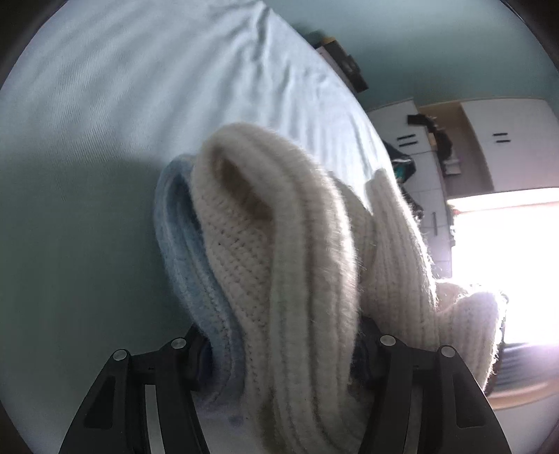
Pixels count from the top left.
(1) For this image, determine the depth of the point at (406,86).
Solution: 1.02 m.
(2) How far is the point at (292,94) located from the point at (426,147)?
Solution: 1.33 m.
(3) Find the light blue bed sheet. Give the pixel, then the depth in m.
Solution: (122,105), 0.07 m
